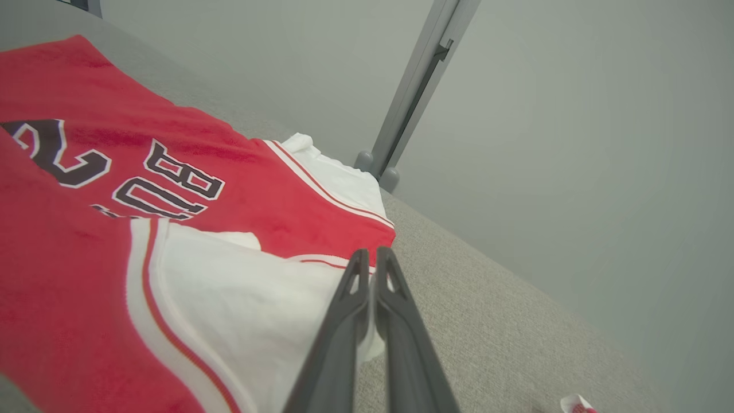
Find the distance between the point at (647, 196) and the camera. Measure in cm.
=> approximately 44.9 cm
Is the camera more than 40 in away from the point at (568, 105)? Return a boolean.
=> false
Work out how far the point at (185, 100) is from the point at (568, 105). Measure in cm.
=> approximately 54.9 cm
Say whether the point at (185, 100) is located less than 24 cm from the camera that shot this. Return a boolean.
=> false
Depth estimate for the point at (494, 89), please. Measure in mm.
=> approximately 479 mm
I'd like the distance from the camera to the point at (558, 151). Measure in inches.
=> approximately 18.8 in
